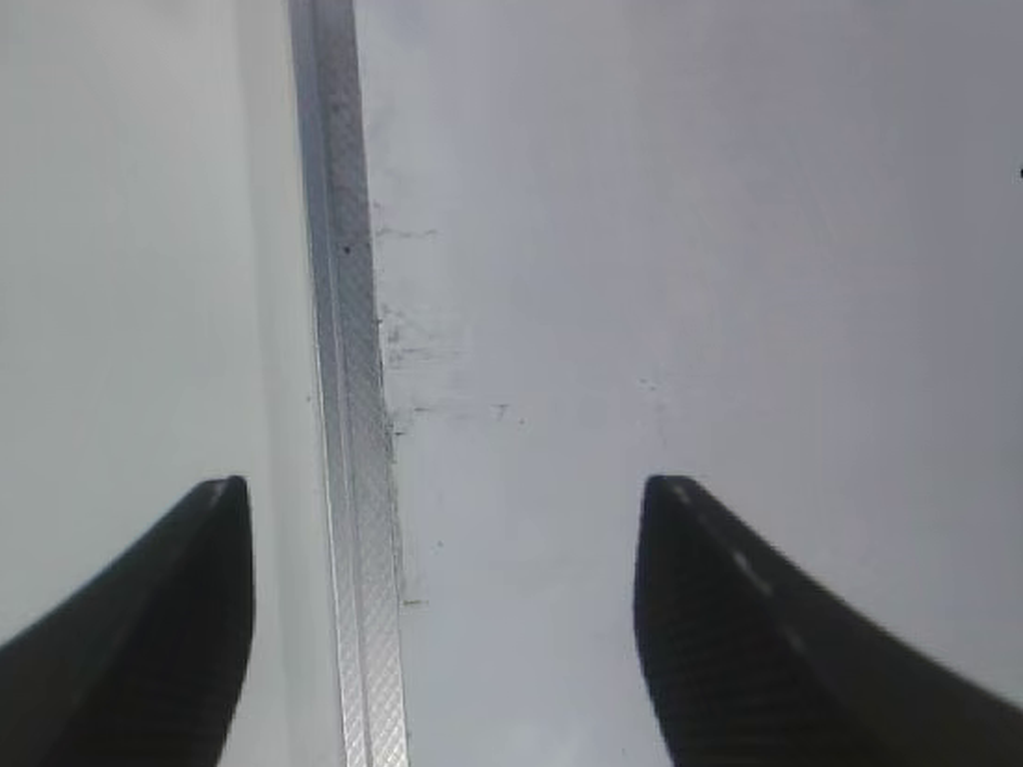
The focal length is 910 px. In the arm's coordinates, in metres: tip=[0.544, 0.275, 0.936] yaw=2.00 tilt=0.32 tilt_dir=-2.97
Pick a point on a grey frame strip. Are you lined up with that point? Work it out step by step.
Grey frame strip: at (361, 494)
Going straight down, the gripper lands at: (399, 391)
Gap right in the image ≈ -0.011 m
Gap up in the image ≈ -0.028 m
Image right, in the arm's axes = (cos(yaw), sin(yaw)) = (cos(2.00), sin(2.00)) = (-0.416, 0.909)
Image up, in the arm's axes = (-sin(yaw), cos(yaw)) = (-0.909, -0.416)
Move = gap right × image right + gap up × image up = -0.011 × (-0.416, 0.909) + (-0.028) × (-0.909, -0.416) = (0.030, 0.002) m
Target = tip + move = (0.544, 0.275) + (0.030, 0.002) = (0.574, 0.277) m
Distance to move = √(0.030² + 0.002²) = 0.030 m
Lined up (within 0.02 m)? 0.030 ≥ 0.02, so no
